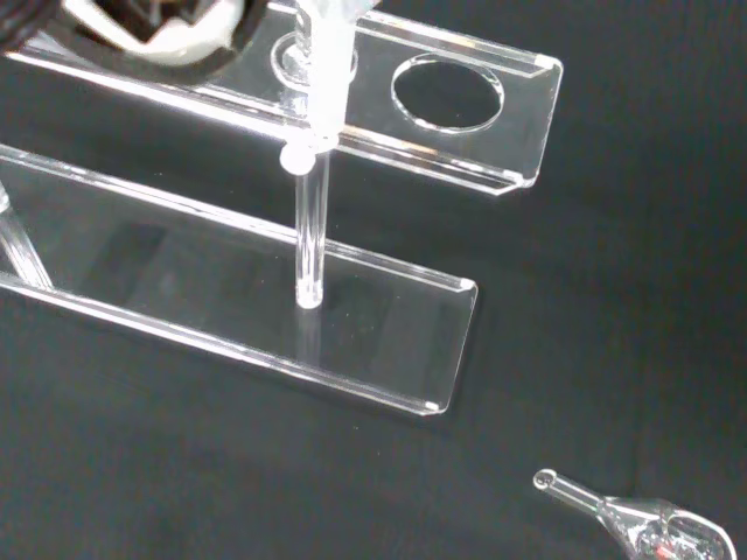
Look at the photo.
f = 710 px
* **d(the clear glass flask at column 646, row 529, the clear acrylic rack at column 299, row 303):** 0.23 m
